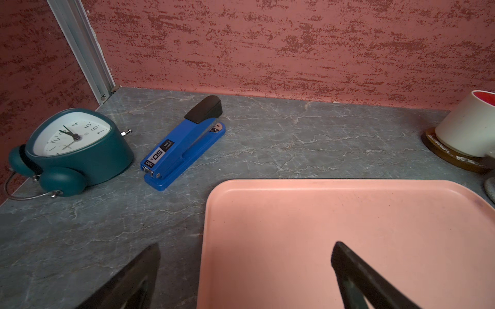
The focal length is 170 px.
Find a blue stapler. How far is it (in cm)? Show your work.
Position in the image: (184, 149)
Edge pixels: (144, 180), (222, 108)
Size in the image = sqrt((222 - 144)**2 + (180 - 108)**2) = 106 px
Physical size ~ 14.7 cm
Depth = focal length * physical size / size in the image = 170 * 14.7 / 106 = 23.6 cm
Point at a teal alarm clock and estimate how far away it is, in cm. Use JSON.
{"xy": [72, 149], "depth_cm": 19.0}
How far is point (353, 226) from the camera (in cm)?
21.0
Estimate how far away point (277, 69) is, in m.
0.41
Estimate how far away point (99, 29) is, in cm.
34.5
